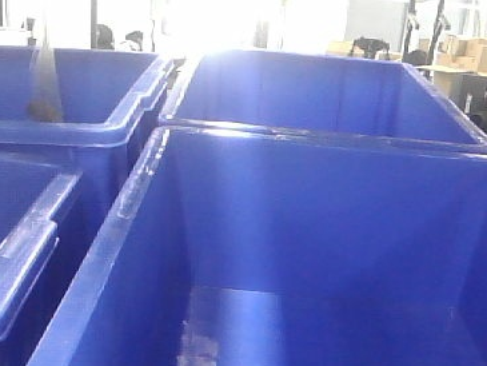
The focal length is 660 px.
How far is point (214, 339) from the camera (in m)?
0.60
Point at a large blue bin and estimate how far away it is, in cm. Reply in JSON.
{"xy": [368, 103], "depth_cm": 103.6}
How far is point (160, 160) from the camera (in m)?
0.55
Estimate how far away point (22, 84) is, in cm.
81.3
